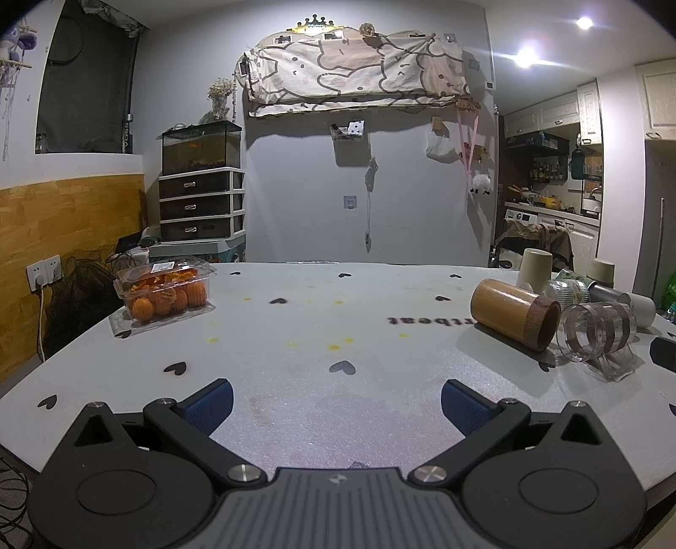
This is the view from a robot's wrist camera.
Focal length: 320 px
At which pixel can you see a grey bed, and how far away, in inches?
I don't see a grey bed.
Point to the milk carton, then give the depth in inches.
This image doesn't seem to have a milk carton in it.
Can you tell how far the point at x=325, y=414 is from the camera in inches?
In camera coordinates, the point at x=325, y=414 has a depth of 10.4 inches.
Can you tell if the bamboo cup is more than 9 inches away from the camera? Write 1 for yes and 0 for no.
1
